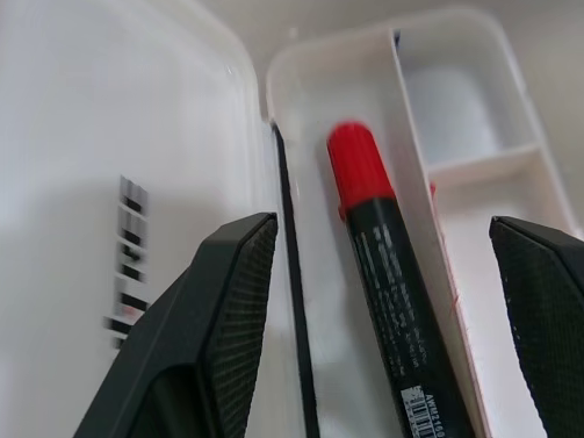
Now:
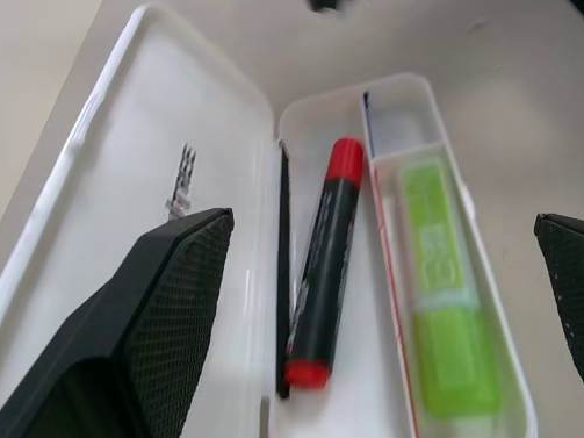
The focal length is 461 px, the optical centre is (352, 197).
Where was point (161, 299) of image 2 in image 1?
on the gripper
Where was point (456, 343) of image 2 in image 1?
out of view
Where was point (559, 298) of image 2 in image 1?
on the gripper
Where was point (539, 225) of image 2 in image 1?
on the gripper
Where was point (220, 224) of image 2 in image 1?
on the gripper
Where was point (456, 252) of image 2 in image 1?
hidden
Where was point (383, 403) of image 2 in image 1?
out of view
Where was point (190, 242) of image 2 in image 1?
on the gripper
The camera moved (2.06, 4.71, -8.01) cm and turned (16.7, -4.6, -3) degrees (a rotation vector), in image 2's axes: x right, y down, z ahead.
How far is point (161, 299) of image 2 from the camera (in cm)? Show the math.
Same point in image 1: it moves with the camera, so can't triangulate
Depth ~ 6.7 cm
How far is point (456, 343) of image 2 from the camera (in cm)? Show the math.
Same point in image 1: out of view, so can't triangulate
Depth ~ 17.1 cm
